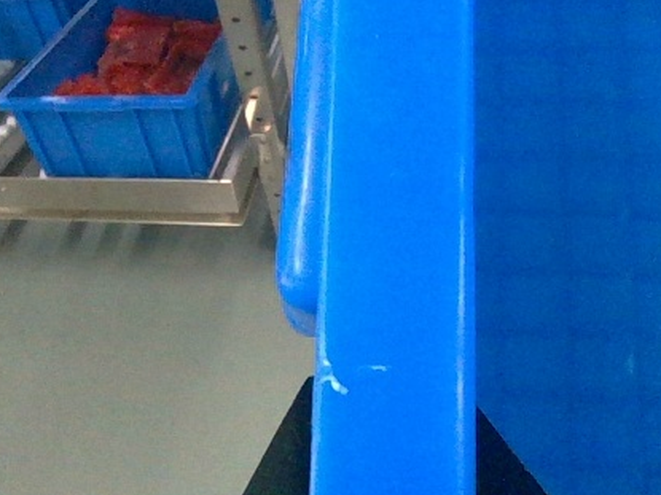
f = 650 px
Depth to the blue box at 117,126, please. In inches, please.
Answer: 42.9 in
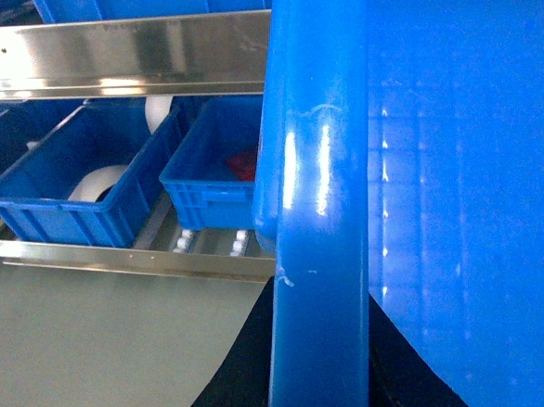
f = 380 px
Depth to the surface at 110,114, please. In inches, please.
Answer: 44.3 in
